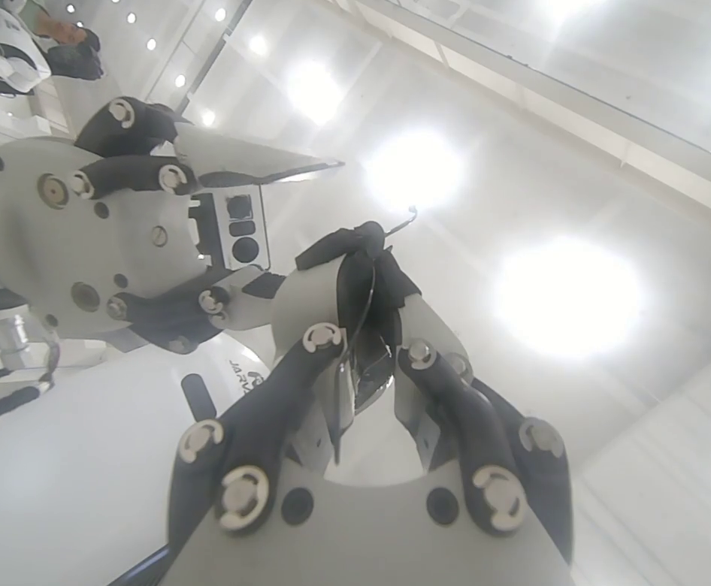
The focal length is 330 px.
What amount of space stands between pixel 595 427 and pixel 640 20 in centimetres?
285.7

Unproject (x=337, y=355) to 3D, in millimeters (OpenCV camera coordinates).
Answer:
(-5, 17, 98)

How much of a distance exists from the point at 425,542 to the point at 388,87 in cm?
389.5

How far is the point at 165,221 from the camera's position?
14.5 cm

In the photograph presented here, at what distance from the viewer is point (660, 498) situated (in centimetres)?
174.1

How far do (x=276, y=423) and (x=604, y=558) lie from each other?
2689 mm

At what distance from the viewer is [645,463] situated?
1.823 m

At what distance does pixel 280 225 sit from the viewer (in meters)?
4.136

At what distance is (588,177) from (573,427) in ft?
5.902

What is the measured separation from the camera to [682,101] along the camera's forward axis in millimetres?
1840

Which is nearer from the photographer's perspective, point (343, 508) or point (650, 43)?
point (343, 508)

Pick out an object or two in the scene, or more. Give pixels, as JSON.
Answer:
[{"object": "tie", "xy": [369, 291]}]

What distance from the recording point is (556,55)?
2.230m

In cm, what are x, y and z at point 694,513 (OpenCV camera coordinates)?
(168.7, 108.0, 163.4)

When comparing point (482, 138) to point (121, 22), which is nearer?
point (482, 138)

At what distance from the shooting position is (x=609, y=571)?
185.1 cm

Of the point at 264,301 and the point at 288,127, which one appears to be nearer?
the point at 264,301

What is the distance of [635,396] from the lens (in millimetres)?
2056
